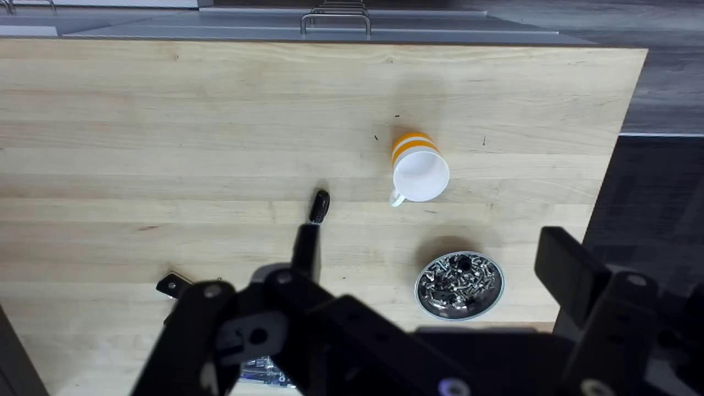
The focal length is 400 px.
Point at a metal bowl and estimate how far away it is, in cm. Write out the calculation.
Location: (484, 304)
Edge pixels: (414, 285), (502, 285)
Size in the image = 502 - 414 = 88 px
Actual size ≈ 14.7 cm
Distance from the camera = focal length × actual size / size in the image = 400 × 14.7 / 88 = 66.8 cm
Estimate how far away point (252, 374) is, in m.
0.816
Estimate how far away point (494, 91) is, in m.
0.554
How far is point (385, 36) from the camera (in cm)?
54.7
